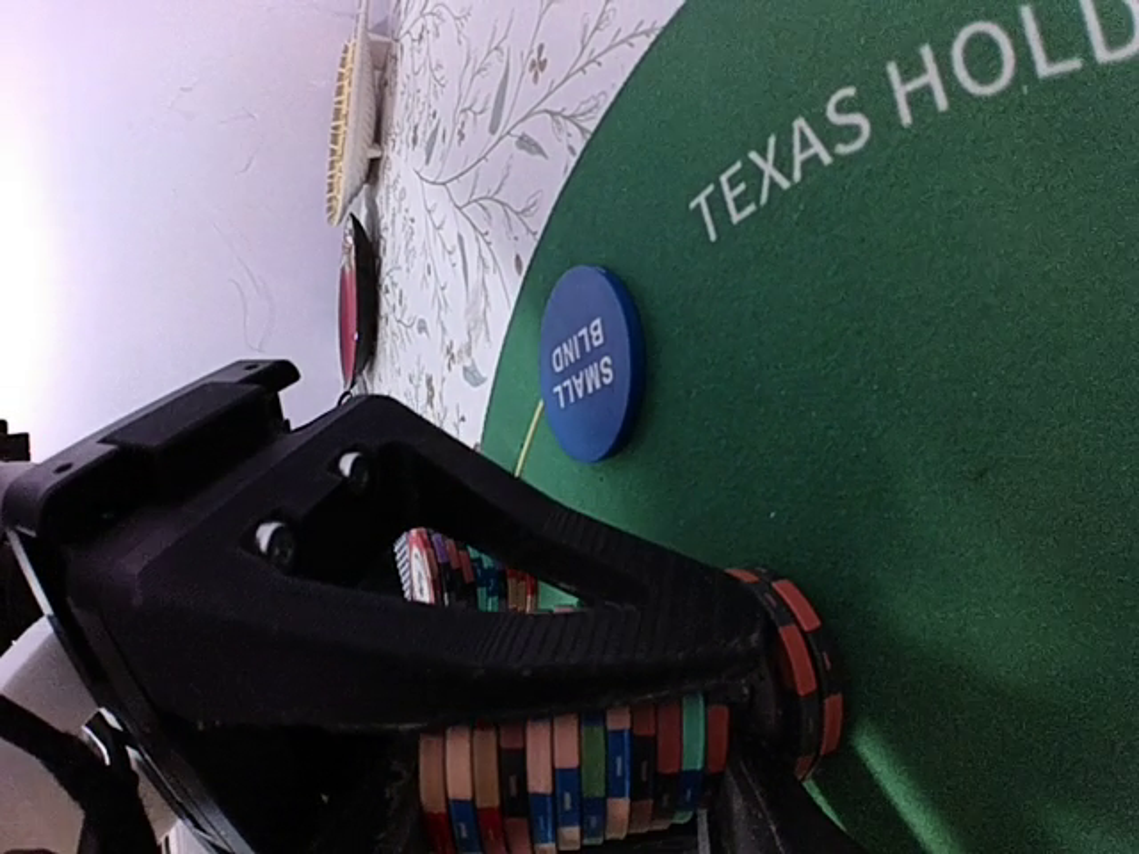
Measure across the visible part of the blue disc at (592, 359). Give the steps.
Real size ≈ 4.6 cm
Edge pixels: (592, 267), (592, 461)
Size in the image = 461 - 267 = 194 px
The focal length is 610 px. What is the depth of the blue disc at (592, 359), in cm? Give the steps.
Distance = focal length * real size / size in the image = 610 * 4.6 / 194 = 14.5 cm
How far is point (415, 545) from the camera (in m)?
0.194
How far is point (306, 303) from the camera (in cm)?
66.6
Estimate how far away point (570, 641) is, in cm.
6.8
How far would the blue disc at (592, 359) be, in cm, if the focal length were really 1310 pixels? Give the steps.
Distance = focal length * real size / size in the image = 1310 * 4.6 / 194 = 31.1 cm
